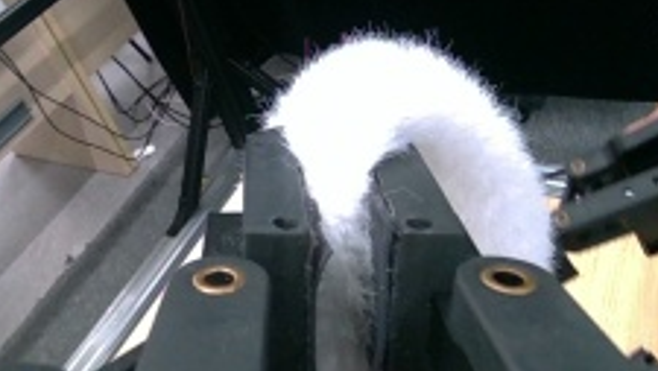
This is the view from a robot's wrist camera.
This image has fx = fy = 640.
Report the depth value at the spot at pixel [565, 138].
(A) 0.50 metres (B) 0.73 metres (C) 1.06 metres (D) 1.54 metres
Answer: D
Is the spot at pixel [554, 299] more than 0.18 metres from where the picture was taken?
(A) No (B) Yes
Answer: A
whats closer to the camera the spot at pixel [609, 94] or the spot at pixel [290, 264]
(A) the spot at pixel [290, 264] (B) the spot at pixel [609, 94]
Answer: A
